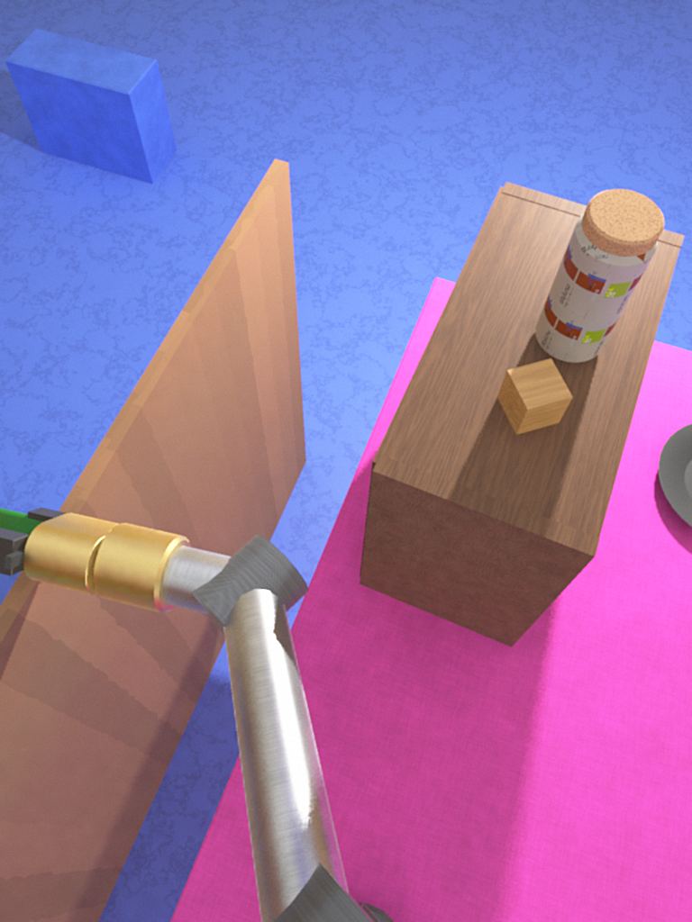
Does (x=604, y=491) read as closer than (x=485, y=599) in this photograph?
Yes

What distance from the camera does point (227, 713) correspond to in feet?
4.830

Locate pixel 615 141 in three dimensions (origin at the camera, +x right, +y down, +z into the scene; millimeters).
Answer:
(866, -1025, 2318)

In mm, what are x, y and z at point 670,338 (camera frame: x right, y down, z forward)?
(876, -329, 1947)

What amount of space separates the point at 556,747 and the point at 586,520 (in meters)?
0.317

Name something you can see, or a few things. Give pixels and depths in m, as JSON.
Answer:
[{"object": "block", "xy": [533, 396], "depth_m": 0.571}]

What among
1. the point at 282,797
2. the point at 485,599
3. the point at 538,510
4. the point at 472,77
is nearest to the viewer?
the point at 282,797

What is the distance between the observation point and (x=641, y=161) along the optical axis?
2276 mm

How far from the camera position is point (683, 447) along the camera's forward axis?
2.994ft

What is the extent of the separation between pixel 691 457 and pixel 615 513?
0.434ft

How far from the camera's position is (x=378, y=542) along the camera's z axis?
70.2 centimetres

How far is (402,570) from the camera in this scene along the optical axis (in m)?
0.739

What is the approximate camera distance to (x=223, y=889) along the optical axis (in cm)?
68.7

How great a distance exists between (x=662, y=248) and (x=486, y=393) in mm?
253

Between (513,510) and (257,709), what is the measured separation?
24.3 cm

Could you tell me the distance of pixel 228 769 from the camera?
142.3cm

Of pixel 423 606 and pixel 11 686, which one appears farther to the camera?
pixel 423 606

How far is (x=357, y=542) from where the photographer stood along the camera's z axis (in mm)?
856
